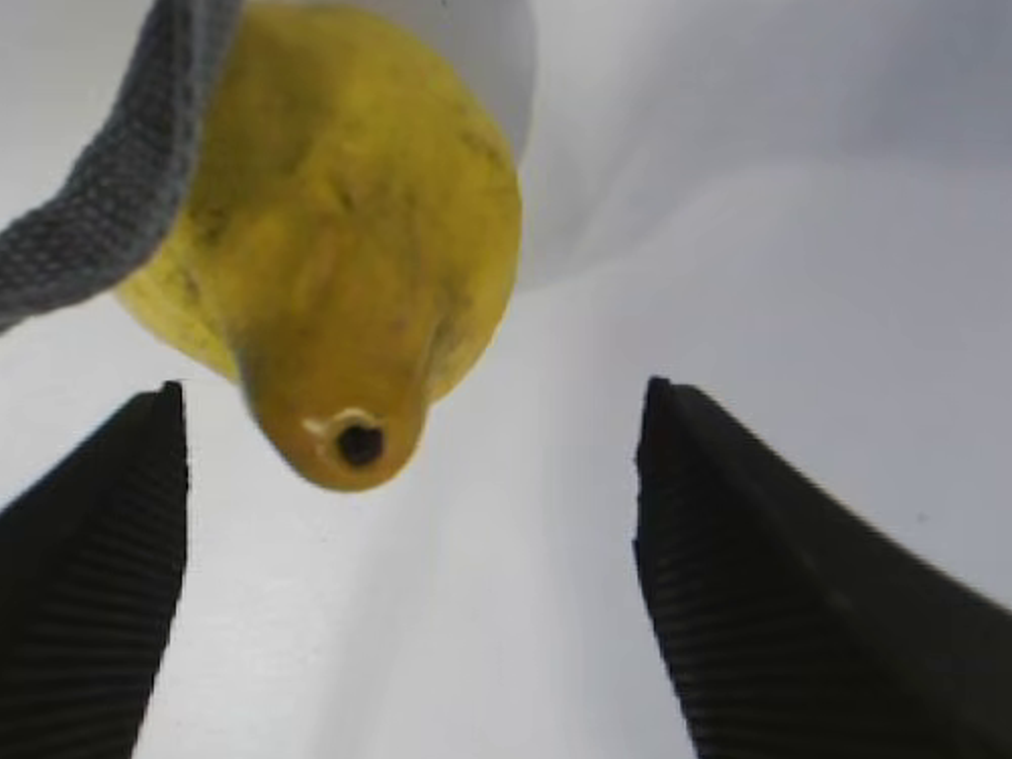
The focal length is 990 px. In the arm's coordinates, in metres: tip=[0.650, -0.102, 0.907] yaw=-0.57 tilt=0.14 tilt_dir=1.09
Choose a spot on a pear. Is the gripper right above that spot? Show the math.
Pear: at (341, 243)
Where the gripper would land: (407, 454)
Offset right in the image: about -0.010 m
Offset up in the image: about 0.022 m
Image right, in the arm's axes = (cos(yaw), sin(yaw)) = (cos(-0.57), sin(-0.57)) = (0.842, -0.540)
Image up, in the arm's axes = (-sin(yaw), cos(yaw)) = (0.540, 0.842)
Move = offset right * image right + offset up * image up = -0.010 * (0.842, -0.540) + 0.022 * (0.540, 0.842) = (0.003, 0.024) m
New position = tip + move = (0.650, -0.102) + (0.003, 0.024) = (0.653, -0.078) m
Distance to move = sqrt(0.003^2 + 0.024^2) = 0.024 m
Lined up (within 0.02 m)? 0.024 >= 0.02, so no
